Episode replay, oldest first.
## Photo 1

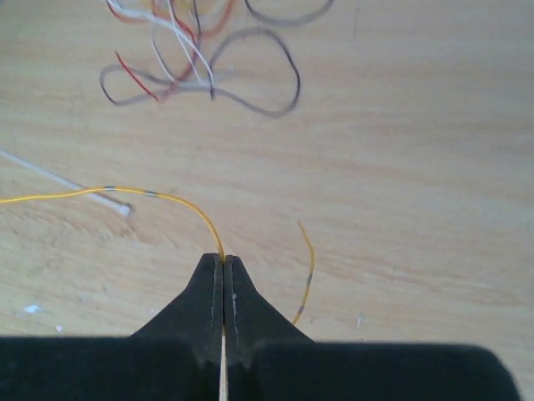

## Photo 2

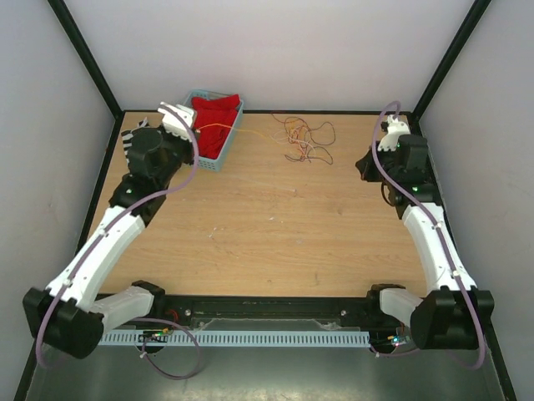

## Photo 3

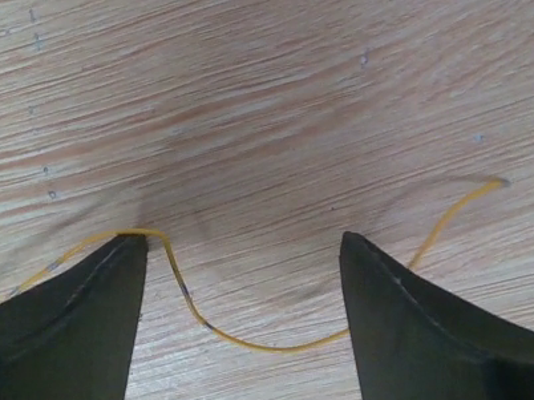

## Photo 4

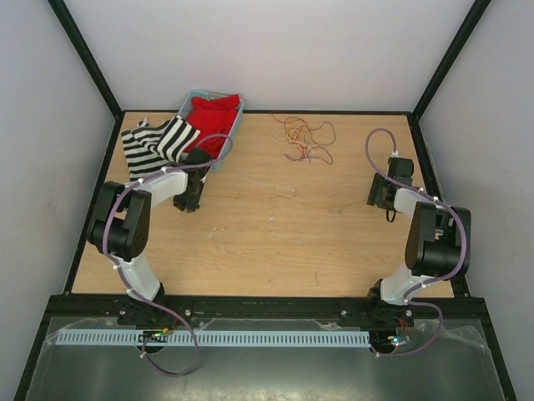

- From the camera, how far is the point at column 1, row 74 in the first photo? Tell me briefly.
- Roughly 44.9 cm from the viewpoint.
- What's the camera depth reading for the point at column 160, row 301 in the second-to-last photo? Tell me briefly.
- Maybe 16.0 cm.
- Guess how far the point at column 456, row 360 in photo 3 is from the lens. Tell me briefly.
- Its depth is about 6.8 cm.
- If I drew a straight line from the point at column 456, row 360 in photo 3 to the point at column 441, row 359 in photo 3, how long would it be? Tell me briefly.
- Roughly 0.5 cm.
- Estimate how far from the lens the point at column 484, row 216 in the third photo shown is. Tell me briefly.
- Somewhere near 16.0 cm.
